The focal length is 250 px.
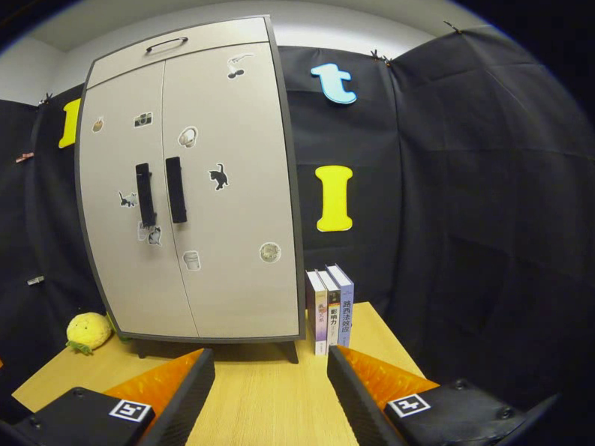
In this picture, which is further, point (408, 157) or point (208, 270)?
point (408, 157)

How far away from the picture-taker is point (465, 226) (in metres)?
0.761

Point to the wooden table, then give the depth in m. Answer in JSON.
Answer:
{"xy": [263, 417], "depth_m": 0.340}

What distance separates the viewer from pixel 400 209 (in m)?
1.059

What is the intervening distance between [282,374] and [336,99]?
116.7 centimetres

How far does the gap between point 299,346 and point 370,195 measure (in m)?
0.746

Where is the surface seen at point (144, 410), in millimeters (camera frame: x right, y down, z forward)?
(-54, 78, 47)

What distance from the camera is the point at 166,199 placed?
0.425m

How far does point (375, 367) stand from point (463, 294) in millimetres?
926

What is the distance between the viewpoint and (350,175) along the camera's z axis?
0.987 meters

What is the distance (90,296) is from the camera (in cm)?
72.3

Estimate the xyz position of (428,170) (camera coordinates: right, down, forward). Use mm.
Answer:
(573, -267, 905)

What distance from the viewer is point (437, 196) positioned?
0.879m

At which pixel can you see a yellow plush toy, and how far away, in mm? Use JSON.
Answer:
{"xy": [87, 331], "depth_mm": 475}

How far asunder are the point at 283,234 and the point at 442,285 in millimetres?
799

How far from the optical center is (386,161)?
1016mm

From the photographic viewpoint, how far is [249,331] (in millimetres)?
492

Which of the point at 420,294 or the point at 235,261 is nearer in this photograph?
the point at 235,261

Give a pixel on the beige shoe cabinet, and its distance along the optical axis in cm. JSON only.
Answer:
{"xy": [192, 186], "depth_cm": 42.9}

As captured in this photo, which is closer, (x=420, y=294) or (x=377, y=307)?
(x=420, y=294)
